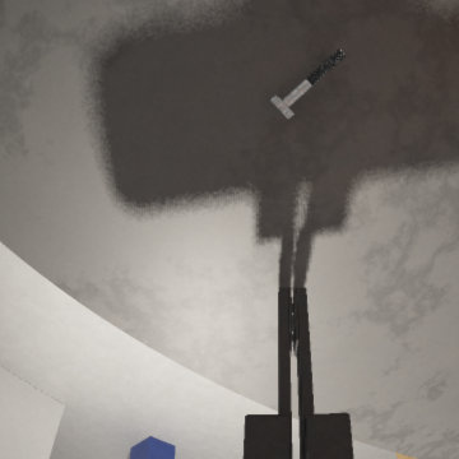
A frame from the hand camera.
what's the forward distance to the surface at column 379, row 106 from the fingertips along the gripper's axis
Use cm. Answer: 3
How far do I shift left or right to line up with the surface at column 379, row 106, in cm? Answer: right 3
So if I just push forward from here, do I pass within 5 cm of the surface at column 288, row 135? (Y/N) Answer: N
